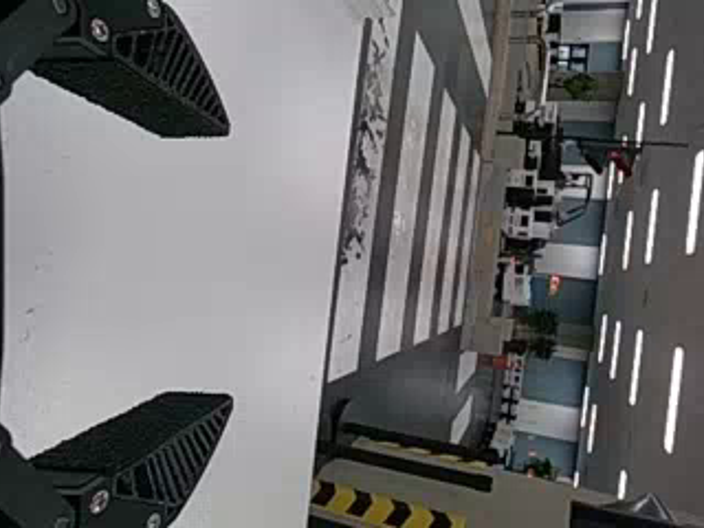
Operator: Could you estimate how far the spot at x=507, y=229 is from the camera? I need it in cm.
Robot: 898.7 cm
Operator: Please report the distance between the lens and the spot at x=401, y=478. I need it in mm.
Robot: 2454 mm
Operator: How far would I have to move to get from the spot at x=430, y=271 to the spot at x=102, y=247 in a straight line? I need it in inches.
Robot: 161.3 in
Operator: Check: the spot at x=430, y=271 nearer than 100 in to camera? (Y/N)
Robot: N
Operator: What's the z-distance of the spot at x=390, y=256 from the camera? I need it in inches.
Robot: 127.3 in
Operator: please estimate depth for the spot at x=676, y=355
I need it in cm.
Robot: 544.3 cm
